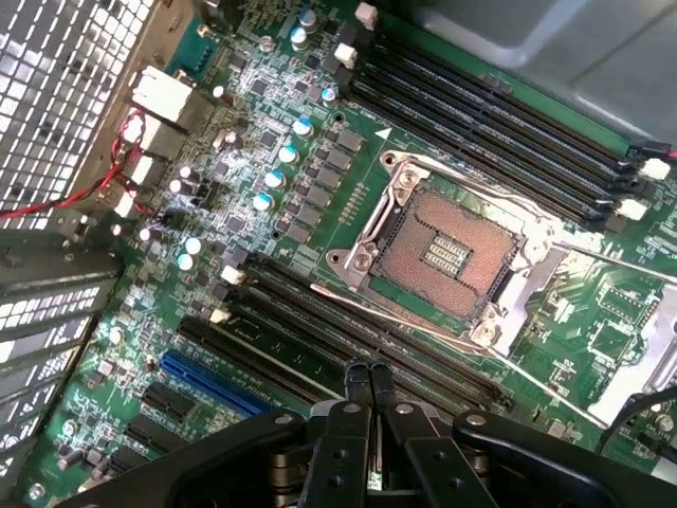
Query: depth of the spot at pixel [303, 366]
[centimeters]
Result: 18.9 centimeters
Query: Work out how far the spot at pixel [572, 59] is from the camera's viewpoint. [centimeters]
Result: 16.9 centimeters
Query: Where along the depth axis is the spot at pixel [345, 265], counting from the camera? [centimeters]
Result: 20.5 centimeters
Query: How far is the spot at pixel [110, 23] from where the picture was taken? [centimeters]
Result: 15.8 centimeters
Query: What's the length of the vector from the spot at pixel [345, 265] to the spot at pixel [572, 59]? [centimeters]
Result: 13.1 centimeters
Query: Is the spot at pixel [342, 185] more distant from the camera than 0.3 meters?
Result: nope
